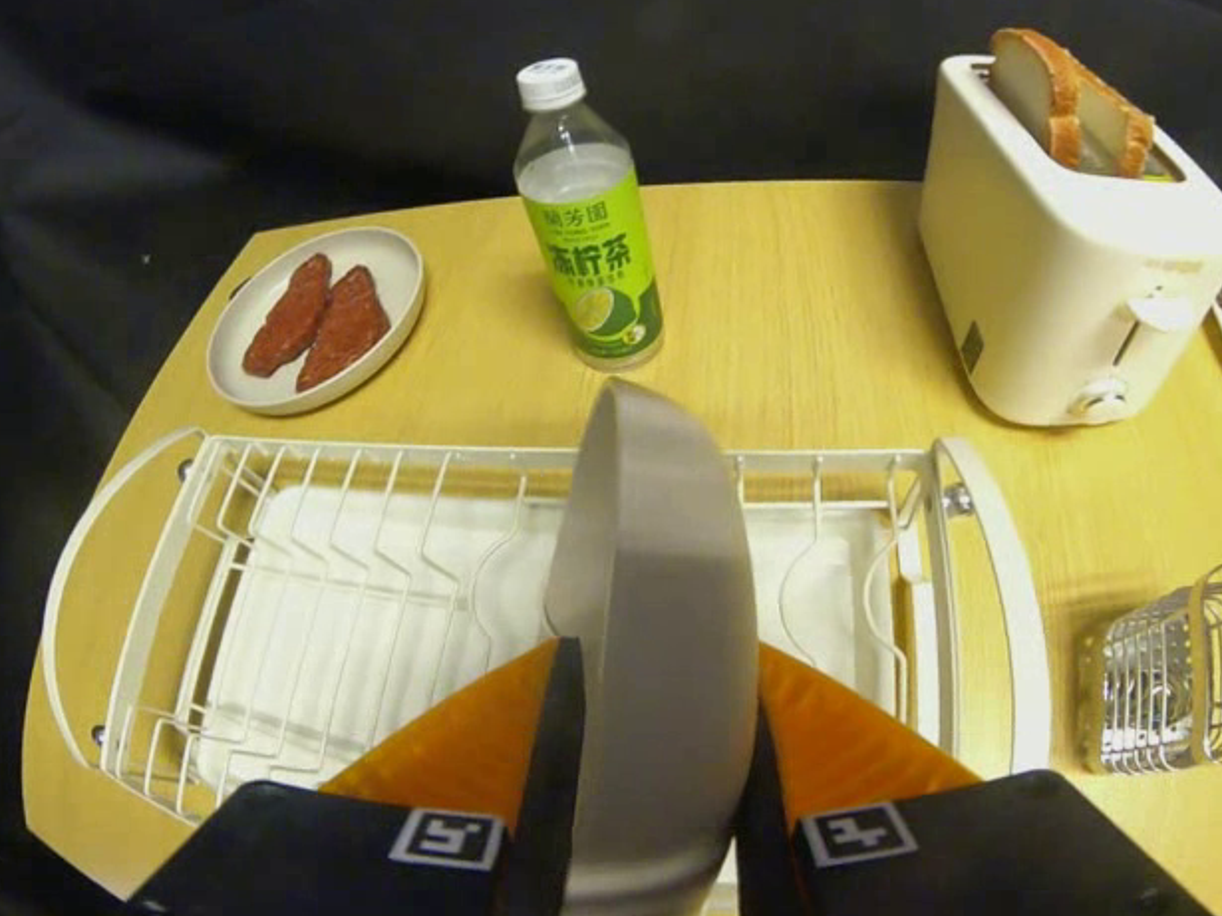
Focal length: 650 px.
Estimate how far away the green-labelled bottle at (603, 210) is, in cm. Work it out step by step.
True span ≈ 5.8 cm
Edge pixels: (532, 225), (643, 203)
Span in the image = sqrt((643 - 532)^2 + (225 - 203)^2) = 113 px
Distance = focal length * true span / span in the image = 650 * 5.8 / 113 = 33.4 cm
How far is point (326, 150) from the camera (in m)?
0.552
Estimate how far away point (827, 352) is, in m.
0.403
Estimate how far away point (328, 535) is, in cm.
34.2
